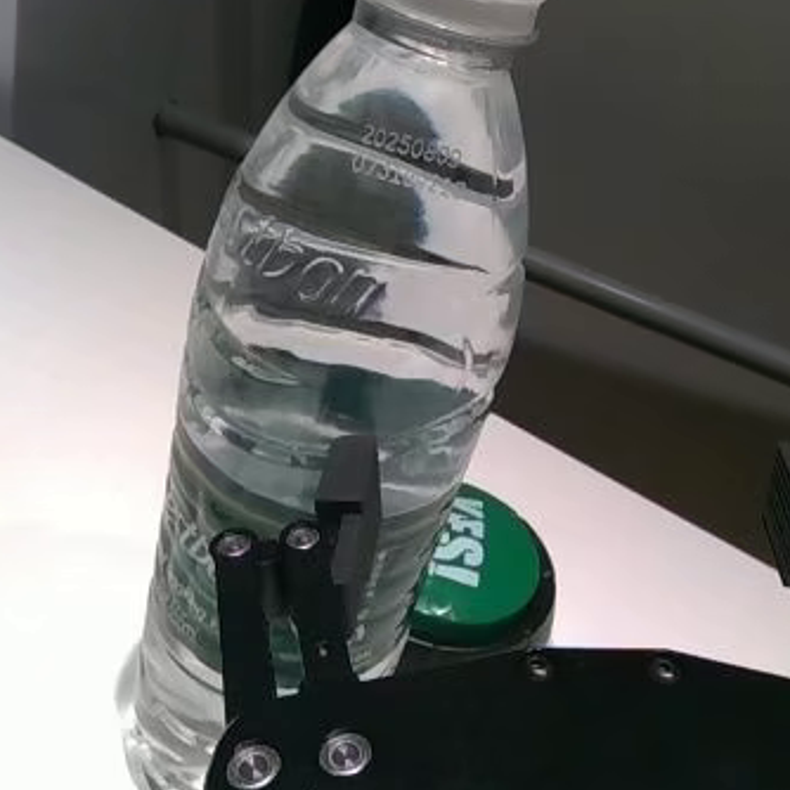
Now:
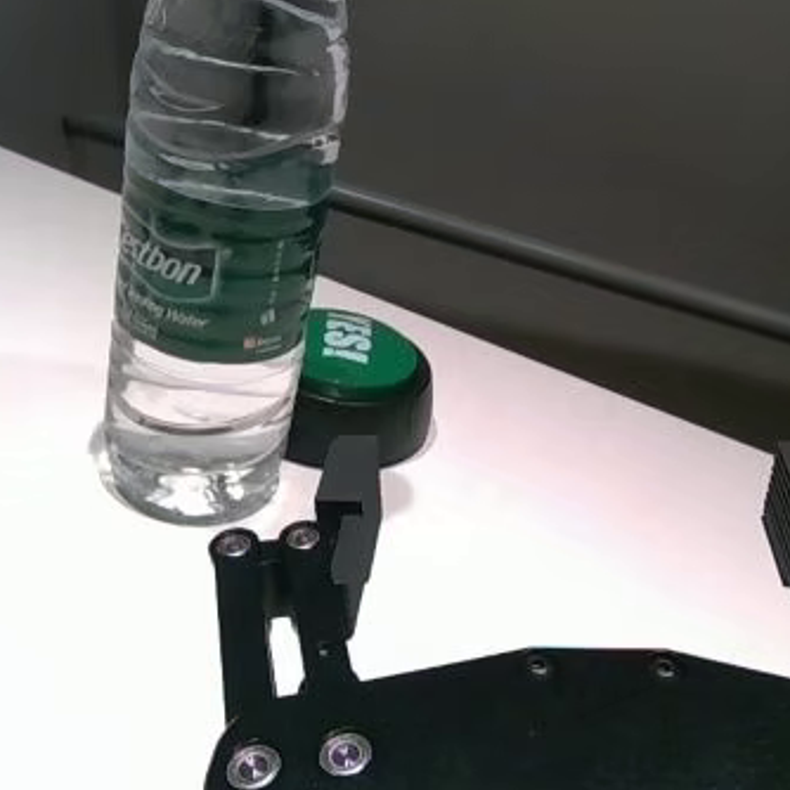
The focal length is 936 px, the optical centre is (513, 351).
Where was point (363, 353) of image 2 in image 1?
[473, 570]
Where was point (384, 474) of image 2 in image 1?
hidden
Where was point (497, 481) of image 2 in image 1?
hidden
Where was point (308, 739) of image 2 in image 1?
on the gripper
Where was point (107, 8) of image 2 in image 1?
out of view
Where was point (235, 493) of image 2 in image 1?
out of view
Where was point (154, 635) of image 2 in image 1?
out of view
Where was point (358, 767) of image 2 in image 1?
on the gripper
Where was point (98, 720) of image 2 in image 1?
out of view
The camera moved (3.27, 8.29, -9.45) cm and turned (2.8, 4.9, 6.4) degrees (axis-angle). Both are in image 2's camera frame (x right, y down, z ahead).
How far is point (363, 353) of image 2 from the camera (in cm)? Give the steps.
In image 1: (473, 570)
Lens distortion: small
With the camera's turn undone = (473, 570) rotated by (-2.8, -4.9, -6.4) degrees = (419, 628)
Parallax in y = 628 − 353 = 275 px
Pixels from centre = 628 − 351 = 277 px
Depth = (focal length × move down − pixels from centre × move ahead) ÷ parallax = (936 × 8.29 − 277 × (-9.45)) ÷ 275 = (7759.44 − (-2617.65)) ÷ 275 = 10377.09 ÷ 275 = 37.7 cm
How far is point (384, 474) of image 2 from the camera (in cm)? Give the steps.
In image 1: hidden, so can't triangulate
Depth ≈ 38.0 cm
